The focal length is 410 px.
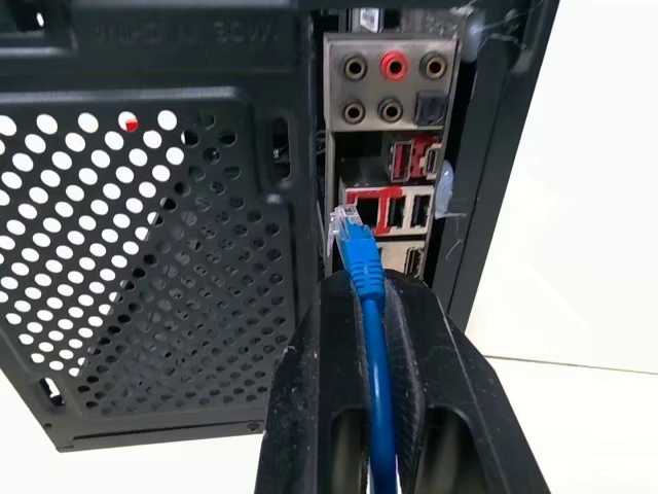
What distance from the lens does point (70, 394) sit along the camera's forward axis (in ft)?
0.561

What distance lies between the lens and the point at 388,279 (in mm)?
84

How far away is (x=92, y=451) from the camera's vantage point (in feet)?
0.642

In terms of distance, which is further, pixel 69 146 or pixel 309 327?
pixel 69 146

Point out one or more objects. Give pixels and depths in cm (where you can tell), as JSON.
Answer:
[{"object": "port", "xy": [367, 211], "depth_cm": 14.5}, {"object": "blue ethernet cable", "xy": [362, 262]}]

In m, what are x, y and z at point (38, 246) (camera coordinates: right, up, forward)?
(-0.093, 0.000, 0.132)

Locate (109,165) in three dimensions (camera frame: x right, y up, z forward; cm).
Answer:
(-6.3, 2.4, 12.0)

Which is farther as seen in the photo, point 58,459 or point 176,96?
point 58,459

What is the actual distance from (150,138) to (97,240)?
0.042 meters

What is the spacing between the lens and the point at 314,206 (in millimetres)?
139

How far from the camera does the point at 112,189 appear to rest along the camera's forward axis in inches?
4.89

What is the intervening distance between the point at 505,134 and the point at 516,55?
0.081 feet

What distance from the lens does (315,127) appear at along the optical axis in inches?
4.95

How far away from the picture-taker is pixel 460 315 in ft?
0.585

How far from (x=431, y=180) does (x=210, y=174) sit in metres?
0.075

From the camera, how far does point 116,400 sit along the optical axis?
178 mm

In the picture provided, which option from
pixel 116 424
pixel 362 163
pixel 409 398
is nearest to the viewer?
pixel 409 398

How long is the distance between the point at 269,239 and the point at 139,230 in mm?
43
